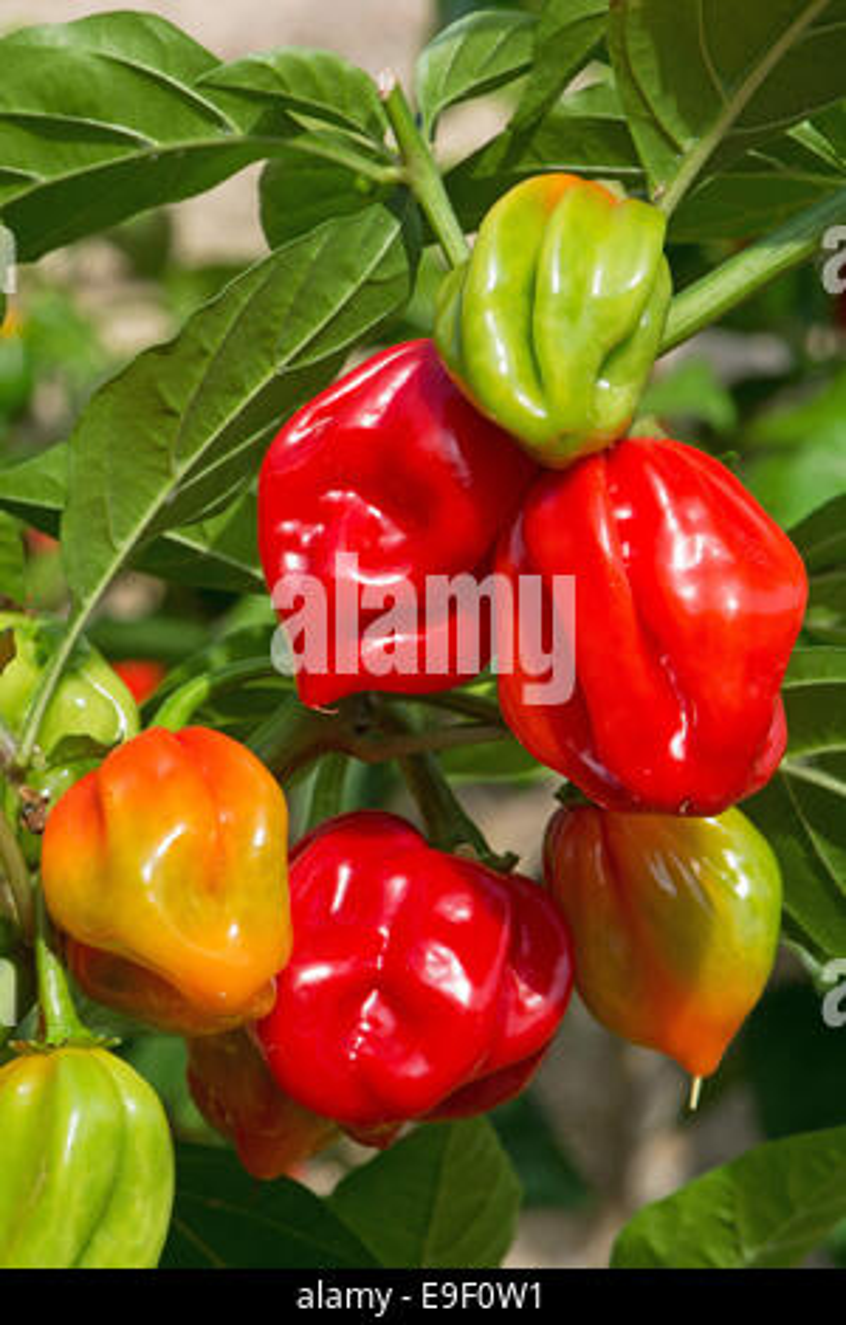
How wide do my fingers need to spread to hold the pepper stem located at (424, 173)? Use centimeters.
Answer:
0.4
width of the red habanero pepper located at (655, 630)? Use centimeters.
Answer:
3.8
Guess the length of the pepper stem located at (424, 173). Use centimeters.
Answer:
2.9
Width across the green habanero pepper located at (556, 314), please. Use centimeters.
Answer:
2.8
Where along the depth axis is the green habanero pepper located at (556, 314), counting from the camera? Use centimeters.
Answer:
40.5
